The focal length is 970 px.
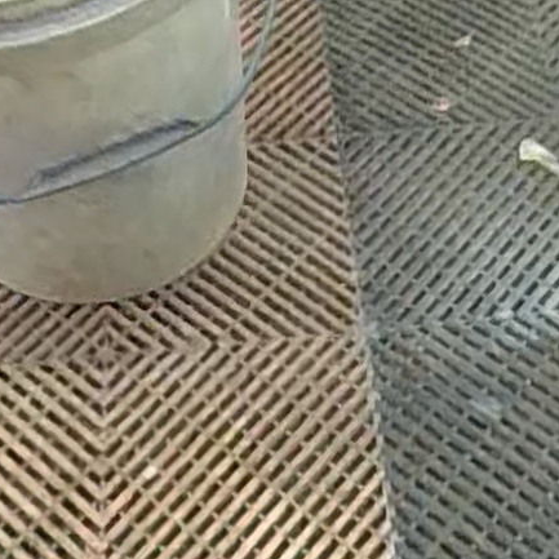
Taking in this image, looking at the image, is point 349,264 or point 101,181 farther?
point 349,264

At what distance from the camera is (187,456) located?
69.5 centimetres

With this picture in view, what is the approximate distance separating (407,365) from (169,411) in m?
0.180

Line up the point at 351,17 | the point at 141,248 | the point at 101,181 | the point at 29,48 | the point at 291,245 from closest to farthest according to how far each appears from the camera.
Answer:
the point at 29,48 < the point at 101,181 < the point at 141,248 < the point at 291,245 < the point at 351,17

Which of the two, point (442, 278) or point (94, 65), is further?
point (442, 278)

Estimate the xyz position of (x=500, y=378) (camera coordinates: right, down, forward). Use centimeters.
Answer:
(16.3, 7.4, 71.2)

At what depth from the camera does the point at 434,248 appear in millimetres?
777

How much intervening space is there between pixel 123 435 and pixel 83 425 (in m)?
0.032

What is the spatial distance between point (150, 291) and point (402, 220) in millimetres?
212

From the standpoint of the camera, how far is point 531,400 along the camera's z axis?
27.70 inches

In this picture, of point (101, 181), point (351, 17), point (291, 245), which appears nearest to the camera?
point (101, 181)

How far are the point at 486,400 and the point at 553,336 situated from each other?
0.076 meters

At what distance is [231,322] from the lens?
750 millimetres

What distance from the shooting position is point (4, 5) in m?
0.496

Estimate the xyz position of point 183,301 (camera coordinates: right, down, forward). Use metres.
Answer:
(-0.075, 0.017, 0.762)

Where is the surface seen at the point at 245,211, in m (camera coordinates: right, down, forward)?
(-0.027, -0.056, 0.791)

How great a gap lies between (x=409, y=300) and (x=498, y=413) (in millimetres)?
114

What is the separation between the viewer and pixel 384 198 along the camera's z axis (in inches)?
31.63

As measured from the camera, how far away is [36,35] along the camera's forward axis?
509 mm

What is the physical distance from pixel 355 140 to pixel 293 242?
0.117 m

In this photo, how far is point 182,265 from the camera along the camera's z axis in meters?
0.759

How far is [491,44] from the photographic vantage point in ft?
2.901

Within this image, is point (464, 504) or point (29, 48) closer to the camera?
point (29, 48)
